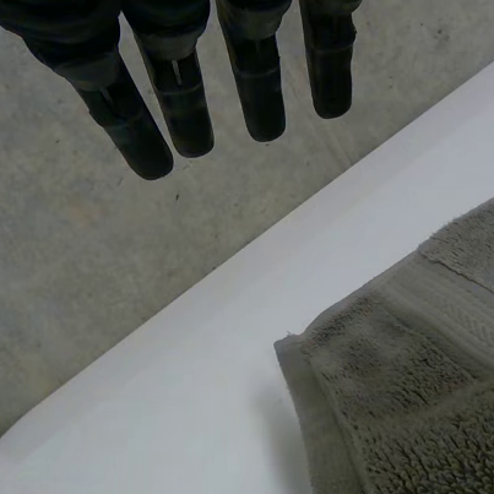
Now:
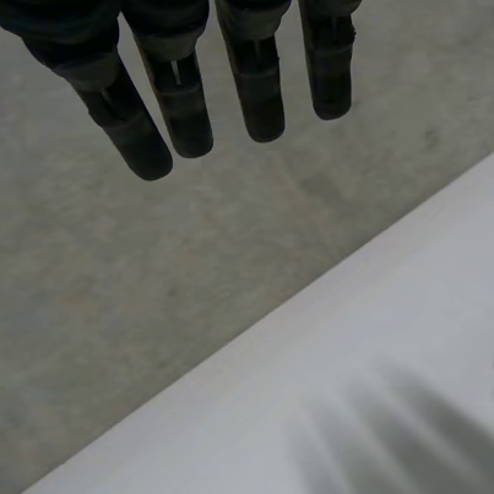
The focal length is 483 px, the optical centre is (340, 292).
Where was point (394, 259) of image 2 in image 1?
[416, 150]
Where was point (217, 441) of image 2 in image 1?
[259, 319]
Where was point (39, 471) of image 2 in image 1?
[47, 386]
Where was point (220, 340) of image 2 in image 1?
[229, 248]
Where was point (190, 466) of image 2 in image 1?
[233, 343]
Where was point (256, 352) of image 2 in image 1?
[277, 249]
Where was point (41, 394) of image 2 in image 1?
[44, 305]
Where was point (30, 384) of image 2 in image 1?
[31, 294]
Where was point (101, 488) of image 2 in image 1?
[128, 384]
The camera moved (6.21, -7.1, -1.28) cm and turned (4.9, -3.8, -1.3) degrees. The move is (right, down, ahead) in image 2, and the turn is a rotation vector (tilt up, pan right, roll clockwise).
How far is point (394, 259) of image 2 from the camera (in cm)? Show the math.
Match in image 1: (416, 150)
Lens distortion: small
Without the rotation = (416, 150) rotated by (-4.9, 3.8, 1.3) degrees = (450, 194)
Parallax in y = 194 - 259 = -65 px
Pixels from centre = 194 - 292 = -98 px
Depth = (focal length * move down - pixels from centre * move ahead) / parallax = (483 * (-7.1) - (-98) * (-1.28)) / (-65) = (-3429.3 - 125.44) / (-65) = -3554.74 / (-65) = 54.7 cm
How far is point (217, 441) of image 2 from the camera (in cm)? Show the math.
Match in image 1: (259, 319)
Lens distortion: small
Without the rotation = (259, 319) rotated by (-4.9, 3.8, 1.3) degrees = (290, 359)
Parallax in y = 359 - 441 = -82 px
Pixels from centre = 359 - 292 = 67 px
Depth = (focal length * move down - pixels from centre * move ahead) / parallax = (483 * (-7.1) - 67 * (-1.28)) / (-82) = (-3429.3 - (-85.76)) / (-82) = -3343.54 / (-82) = 40.8 cm
